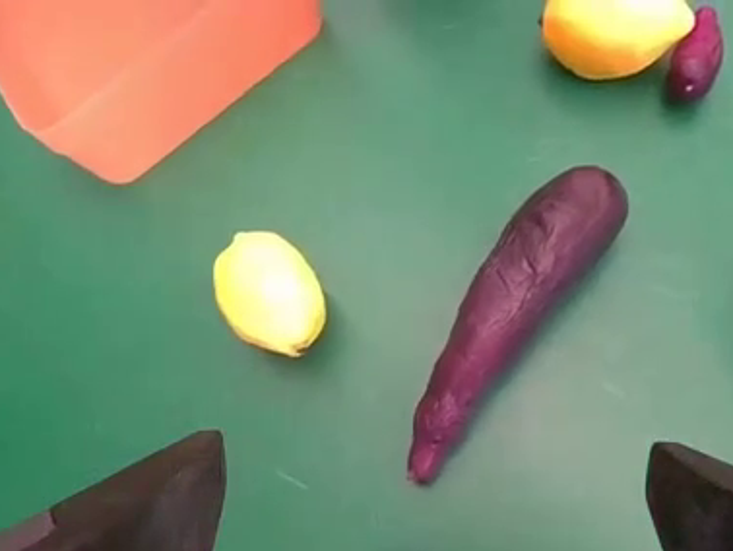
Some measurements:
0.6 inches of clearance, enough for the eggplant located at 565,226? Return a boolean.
false
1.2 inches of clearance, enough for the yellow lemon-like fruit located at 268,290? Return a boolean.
false
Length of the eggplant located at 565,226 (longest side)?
5.7 inches
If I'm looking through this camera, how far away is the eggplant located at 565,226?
10.8 inches
